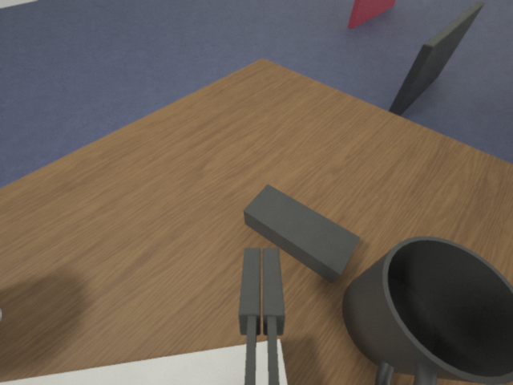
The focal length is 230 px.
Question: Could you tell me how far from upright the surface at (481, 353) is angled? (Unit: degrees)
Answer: around 0 deg

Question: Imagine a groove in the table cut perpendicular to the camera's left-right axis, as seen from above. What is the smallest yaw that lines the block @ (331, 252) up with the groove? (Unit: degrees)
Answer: around 52 deg

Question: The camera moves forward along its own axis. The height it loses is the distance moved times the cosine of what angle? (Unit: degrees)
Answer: around 36 deg

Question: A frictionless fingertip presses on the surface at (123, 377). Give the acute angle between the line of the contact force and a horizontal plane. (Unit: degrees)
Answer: around 90 deg

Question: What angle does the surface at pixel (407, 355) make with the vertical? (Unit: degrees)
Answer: around 0 deg

